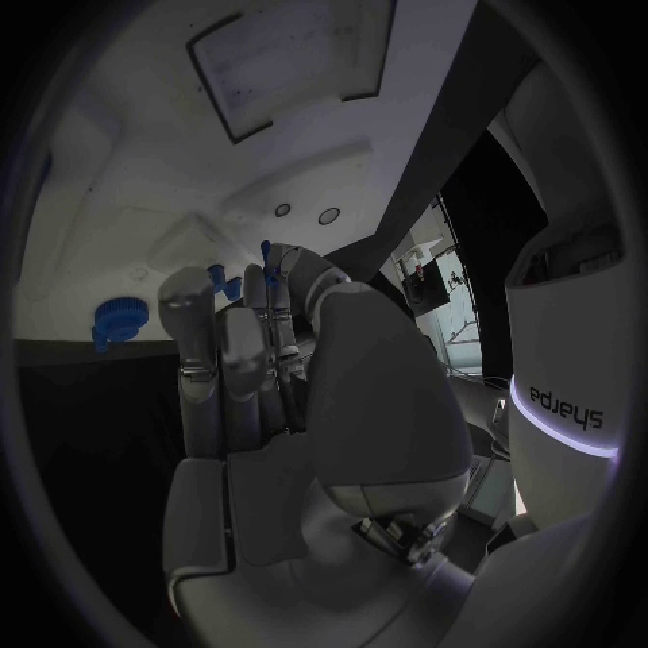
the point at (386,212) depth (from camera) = 0.216 metres
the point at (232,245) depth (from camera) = 0.140 metres
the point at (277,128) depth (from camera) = 0.073 metres
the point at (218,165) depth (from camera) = 0.076 metres
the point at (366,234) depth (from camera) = 0.252 metres
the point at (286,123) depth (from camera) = 0.072 metres
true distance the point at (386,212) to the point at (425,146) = 0.101 metres
